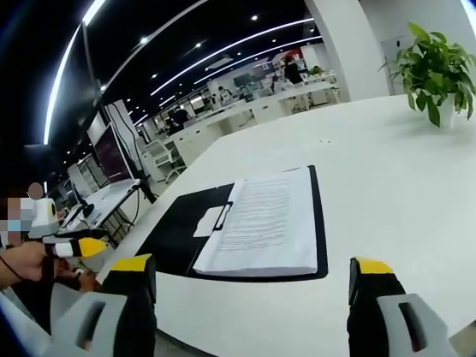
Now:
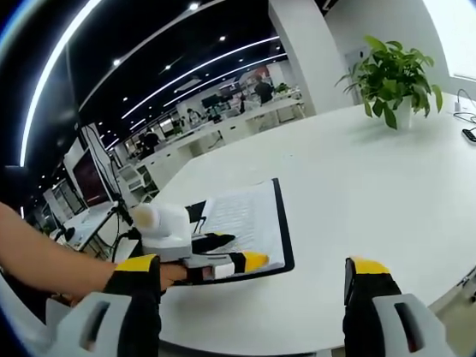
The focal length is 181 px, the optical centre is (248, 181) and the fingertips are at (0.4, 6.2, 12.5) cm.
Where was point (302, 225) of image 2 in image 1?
[339, 223]
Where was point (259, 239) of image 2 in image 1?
[291, 234]
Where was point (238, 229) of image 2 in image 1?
[267, 220]
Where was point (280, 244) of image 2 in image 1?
[314, 244]
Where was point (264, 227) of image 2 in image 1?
[296, 220]
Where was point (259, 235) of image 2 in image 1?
[291, 229]
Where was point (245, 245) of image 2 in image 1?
[273, 240]
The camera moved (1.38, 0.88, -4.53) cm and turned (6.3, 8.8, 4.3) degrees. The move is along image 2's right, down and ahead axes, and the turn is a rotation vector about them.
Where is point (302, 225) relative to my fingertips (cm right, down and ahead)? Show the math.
Match in image 1: (339, 223)
Lens distortion: too large to triangulate
Depth ~ 33.1 cm
Right of the camera ~ 10.4 cm
Down from the camera ~ 8.5 cm
Offset = (right, down, depth) - fingertips = (10.4, 8.5, 33.1) - (0.4, 6.2, 12.5) = (10.0, 2.3, 20.6) cm
Would closing now pinch that exact spot? no
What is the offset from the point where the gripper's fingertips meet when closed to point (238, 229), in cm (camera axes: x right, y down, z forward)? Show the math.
Match in image 1: (267, 220)
Lens distortion: too large to triangulate
Depth ~ 37.9 cm
Right of the camera ~ -2.2 cm
Down from the camera ~ 10.4 cm
Offset = (right, down, depth) - fingertips = (-2.2, 10.4, 37.9) - (0.4, 6.2, 12.5) = (-2.6, 4.2, 25.4) cm
Would closing now pinch that exact spot? no
